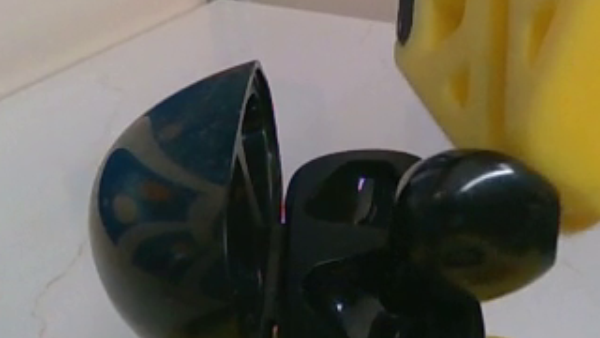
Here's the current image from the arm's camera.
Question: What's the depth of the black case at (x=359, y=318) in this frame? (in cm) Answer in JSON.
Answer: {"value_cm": 8.1}

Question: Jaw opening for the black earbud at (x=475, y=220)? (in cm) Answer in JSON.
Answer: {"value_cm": 1.7}

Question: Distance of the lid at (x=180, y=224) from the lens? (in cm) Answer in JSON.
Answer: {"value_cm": 7.8}

